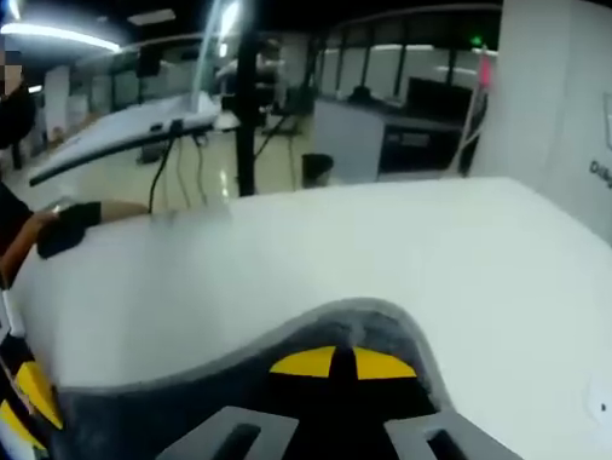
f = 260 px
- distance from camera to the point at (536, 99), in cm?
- 123.7 centimeters.
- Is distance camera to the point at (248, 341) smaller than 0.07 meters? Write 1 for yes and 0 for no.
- 0
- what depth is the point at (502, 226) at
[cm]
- 34.2 centimeters.
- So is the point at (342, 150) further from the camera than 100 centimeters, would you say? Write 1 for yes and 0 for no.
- 1
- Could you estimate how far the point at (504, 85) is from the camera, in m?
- 1.448 meters.
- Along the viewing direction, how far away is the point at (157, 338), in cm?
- 16.2 centimeters.
